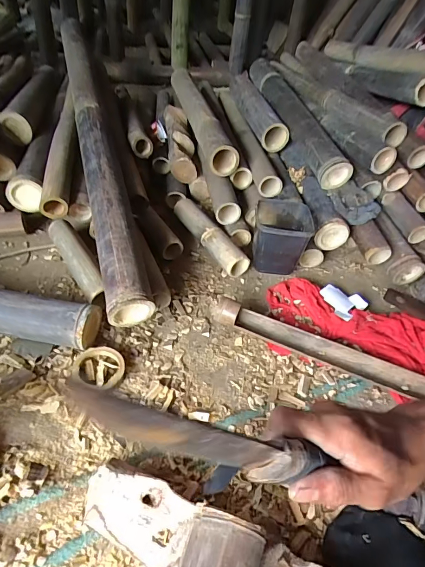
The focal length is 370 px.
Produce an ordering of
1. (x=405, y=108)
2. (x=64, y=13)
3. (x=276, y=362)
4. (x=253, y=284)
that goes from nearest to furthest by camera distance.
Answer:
(x=276, y=362), (x=253, y=284), (x=405, y=108), (x=64, y=13)

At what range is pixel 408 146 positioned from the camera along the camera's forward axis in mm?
843

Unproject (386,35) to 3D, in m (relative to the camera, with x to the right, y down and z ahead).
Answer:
(0.637, -0.906, 1.347)

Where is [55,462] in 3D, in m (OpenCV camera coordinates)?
(-0.210, 0.239, 0.492)

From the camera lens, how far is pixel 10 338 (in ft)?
2.00

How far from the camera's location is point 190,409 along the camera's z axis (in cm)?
56.3

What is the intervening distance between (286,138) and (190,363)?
63.3 cm

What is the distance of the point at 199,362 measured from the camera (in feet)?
2.06

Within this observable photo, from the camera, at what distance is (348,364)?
0.64 metres

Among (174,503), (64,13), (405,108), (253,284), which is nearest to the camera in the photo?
(174,503)

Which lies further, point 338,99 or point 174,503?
point 338,99

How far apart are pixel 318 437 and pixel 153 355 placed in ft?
1.31

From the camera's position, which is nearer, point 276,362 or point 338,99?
point 276,362

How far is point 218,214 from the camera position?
787mm

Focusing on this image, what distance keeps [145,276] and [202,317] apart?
141 millimetres

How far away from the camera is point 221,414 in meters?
0.56

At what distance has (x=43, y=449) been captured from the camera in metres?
0.50

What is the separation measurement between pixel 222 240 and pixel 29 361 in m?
0.42

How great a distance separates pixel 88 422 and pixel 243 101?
0.96 meters

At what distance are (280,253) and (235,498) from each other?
432mm

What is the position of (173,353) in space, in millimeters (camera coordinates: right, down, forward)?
(-67, 121, 633)

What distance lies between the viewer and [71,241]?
2.373 ft

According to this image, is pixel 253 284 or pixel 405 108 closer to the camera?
pixel 253 284
